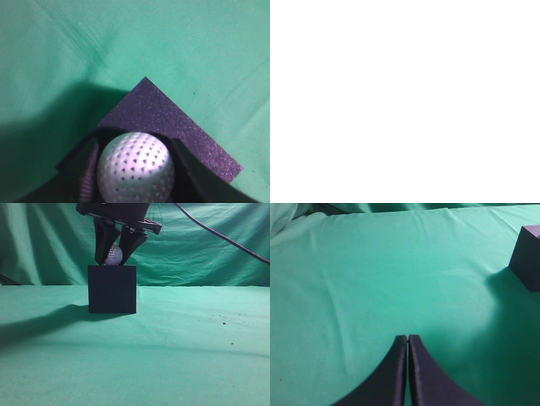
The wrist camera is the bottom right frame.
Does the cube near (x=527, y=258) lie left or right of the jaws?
right

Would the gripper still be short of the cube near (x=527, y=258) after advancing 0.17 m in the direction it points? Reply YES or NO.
YES

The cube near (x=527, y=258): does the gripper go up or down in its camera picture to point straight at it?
up

